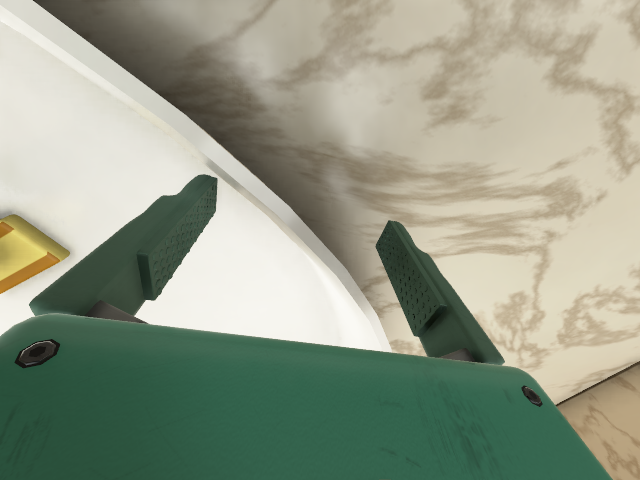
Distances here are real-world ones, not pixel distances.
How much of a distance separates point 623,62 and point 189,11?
27.4cm

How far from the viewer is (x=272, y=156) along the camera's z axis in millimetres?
175

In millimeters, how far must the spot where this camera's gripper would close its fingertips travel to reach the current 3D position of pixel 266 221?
57

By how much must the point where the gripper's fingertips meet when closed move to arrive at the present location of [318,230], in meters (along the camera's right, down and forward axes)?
(0.008, 0.006, 0.069)

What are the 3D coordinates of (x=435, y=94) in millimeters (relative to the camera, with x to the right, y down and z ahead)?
(79, -99, 158)

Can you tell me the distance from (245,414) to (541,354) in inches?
20.27

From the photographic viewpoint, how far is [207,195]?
116 millimetres

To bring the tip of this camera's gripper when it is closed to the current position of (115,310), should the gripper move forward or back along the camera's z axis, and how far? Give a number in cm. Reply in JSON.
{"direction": "back", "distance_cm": 8.7}

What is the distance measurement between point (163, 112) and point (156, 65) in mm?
99

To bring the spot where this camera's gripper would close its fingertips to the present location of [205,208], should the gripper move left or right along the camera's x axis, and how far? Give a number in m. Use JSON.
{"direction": "left", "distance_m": 0.048}

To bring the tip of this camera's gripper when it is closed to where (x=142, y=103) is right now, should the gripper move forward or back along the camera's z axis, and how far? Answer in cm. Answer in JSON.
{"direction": "back", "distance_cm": 6.8}

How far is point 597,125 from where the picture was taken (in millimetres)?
176

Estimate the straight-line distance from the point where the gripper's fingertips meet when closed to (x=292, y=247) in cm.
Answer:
6.6

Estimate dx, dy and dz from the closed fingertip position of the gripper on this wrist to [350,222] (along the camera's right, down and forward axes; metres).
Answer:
(0.037, -0.001, 0.066)

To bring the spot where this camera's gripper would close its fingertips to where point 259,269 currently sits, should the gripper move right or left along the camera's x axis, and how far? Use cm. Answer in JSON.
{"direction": "left", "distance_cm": 4.9}

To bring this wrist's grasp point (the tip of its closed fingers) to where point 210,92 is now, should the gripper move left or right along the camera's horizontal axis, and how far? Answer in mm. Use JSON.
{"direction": "left", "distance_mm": 62}

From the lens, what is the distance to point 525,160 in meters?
0.188

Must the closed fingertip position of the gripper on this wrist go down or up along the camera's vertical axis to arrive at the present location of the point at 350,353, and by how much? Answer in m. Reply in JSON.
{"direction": "down", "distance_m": 0.039}

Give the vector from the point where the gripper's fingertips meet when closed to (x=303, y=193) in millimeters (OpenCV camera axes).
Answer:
(-5, -24, 48)

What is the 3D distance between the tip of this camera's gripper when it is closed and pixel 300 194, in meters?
0.054
